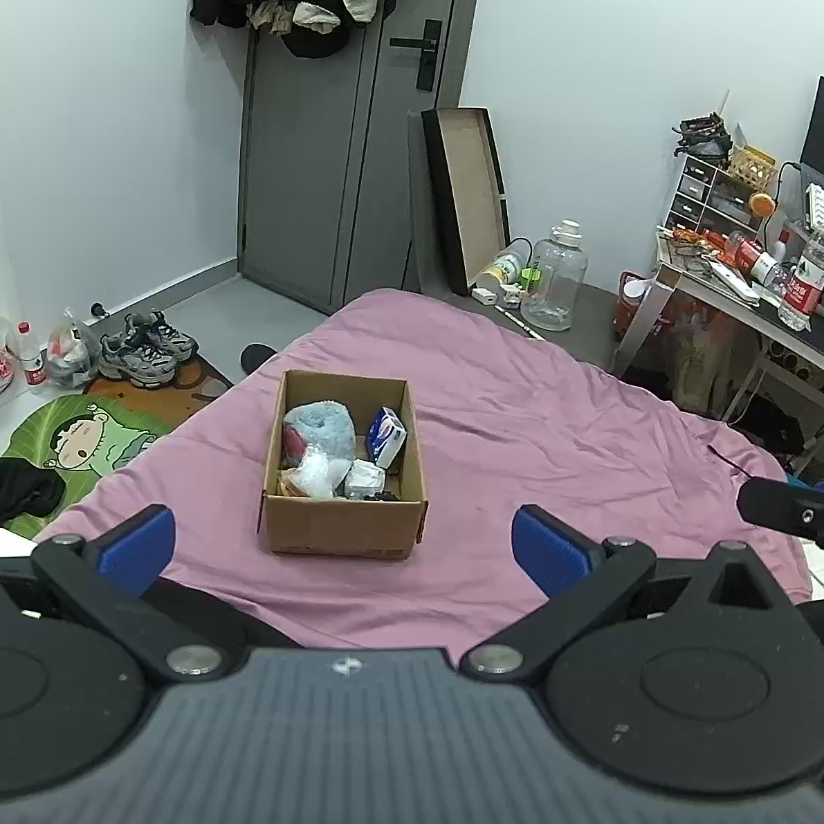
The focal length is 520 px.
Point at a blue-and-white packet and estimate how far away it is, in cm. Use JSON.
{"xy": [386, 435], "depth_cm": 59.0}
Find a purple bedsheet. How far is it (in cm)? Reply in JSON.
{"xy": [524, 423], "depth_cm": 71.7}
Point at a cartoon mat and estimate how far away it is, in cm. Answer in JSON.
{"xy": [81, 441], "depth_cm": 119.2}
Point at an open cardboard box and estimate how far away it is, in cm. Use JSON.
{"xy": [344, 527], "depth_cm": 48.6}
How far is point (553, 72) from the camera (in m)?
1.040
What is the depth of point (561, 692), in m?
0.051
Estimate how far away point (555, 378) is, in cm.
81.4
